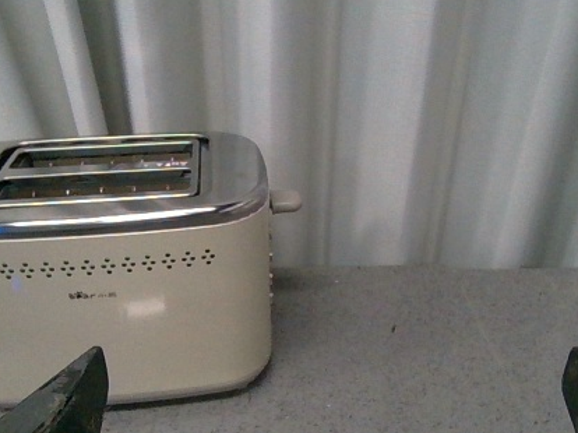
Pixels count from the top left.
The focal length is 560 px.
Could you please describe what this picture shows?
A cream-coloured toaster with a shiny metal top sits on a speckled grey surface in front of a pale curtain, with dark gripper tips at the lower edges.
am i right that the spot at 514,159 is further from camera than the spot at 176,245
Yes.
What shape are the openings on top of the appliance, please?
Long, narrow rectangles.
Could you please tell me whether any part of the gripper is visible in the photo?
Yes, dark gripper tips are visible at the lower edges.
